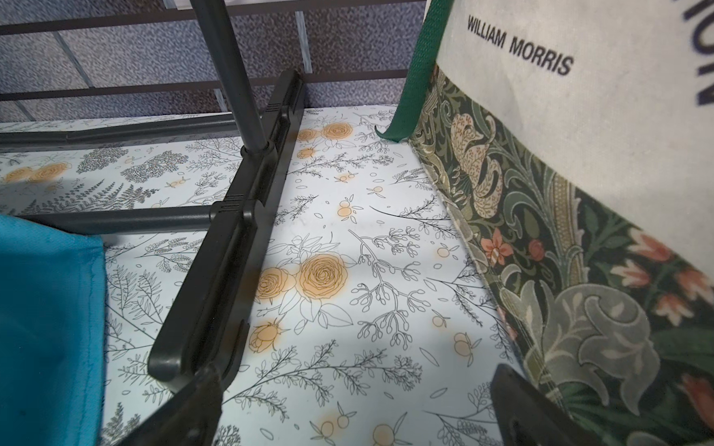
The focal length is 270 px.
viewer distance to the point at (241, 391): 160 mm
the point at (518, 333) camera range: 168 mm
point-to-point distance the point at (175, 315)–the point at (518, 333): 203 mm
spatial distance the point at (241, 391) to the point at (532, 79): 233 mm
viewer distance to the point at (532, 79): 149 mm
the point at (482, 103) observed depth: 188 mm
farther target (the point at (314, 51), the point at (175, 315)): The point at (314, 51)
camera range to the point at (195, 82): 433 mm
